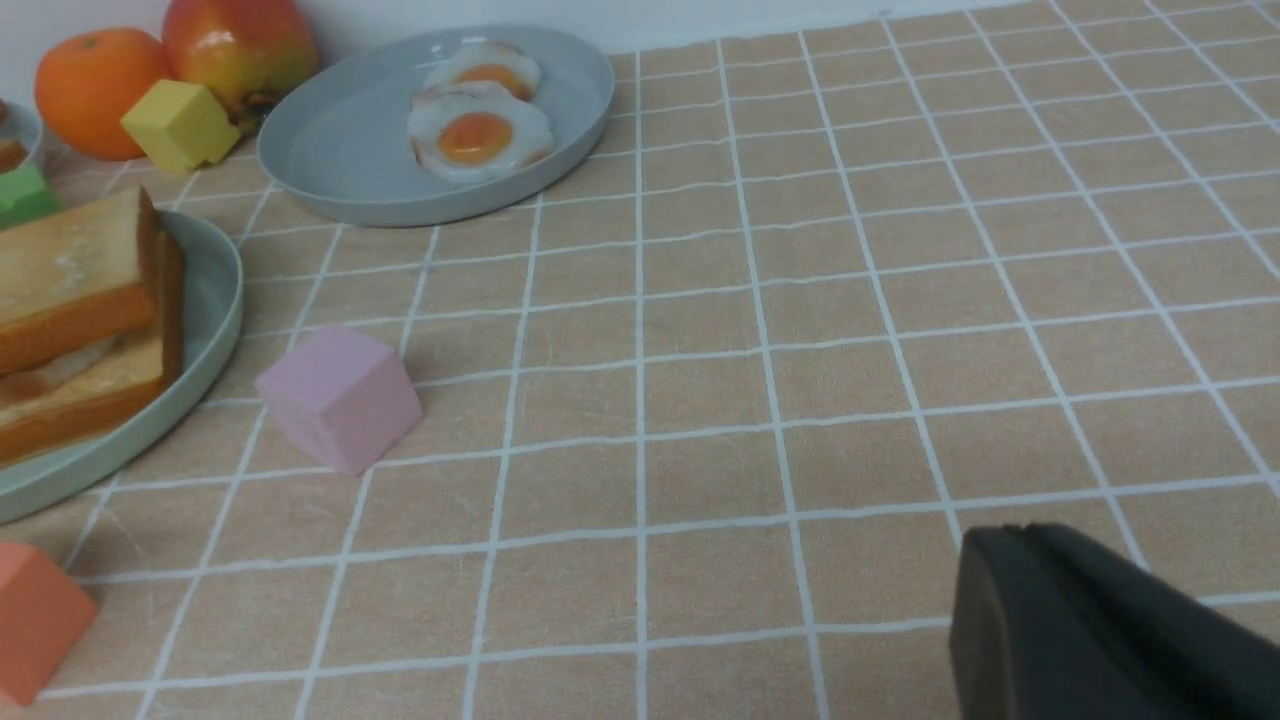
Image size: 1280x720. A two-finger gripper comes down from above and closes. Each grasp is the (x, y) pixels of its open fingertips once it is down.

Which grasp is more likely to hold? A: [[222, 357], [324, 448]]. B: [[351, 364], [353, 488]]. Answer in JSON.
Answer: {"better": "B", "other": "finger_hits_object"}

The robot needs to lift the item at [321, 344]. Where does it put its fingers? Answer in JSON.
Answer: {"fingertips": [[252, 420], [459, 410]]}

